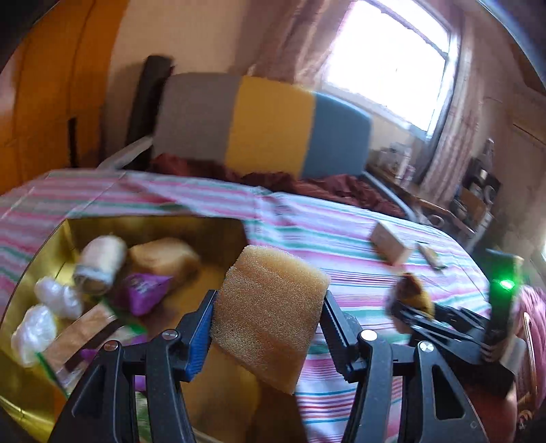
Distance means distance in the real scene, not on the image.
If I drew a straight line from point column 143, row 182 to point column 233, row 153, how long would it be? About 589 mm
Tell me the distance from the viewpoint to point column 284, row 354. About 88 mm
Please tell me whether point column 288, row 266 or point column 417, row 297 is farther from the camera. Point column 417, row 297
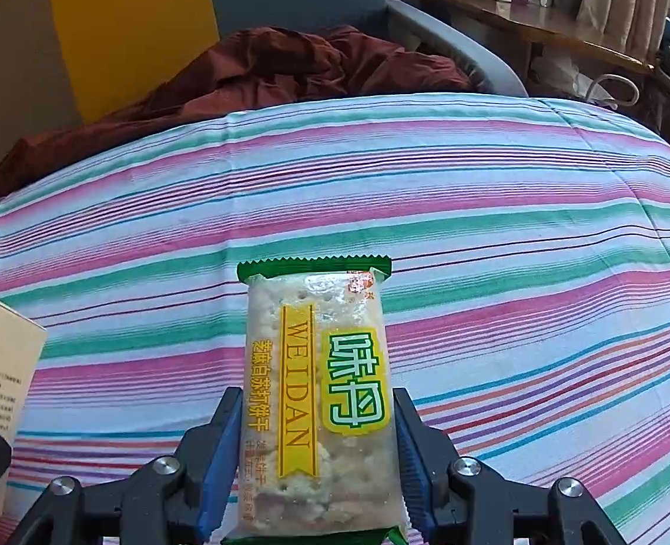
If I drew a straight line from point column 495, row 234 to point column 191, row 207, how long would it be? About 194 mm
Tell me the distance from the viewpoint to point column 109, row 86. About 635 mm
Please tell me whether point column 381, row 360 or point column 495, row 234 is farther from the camera. Point column 495, row 234
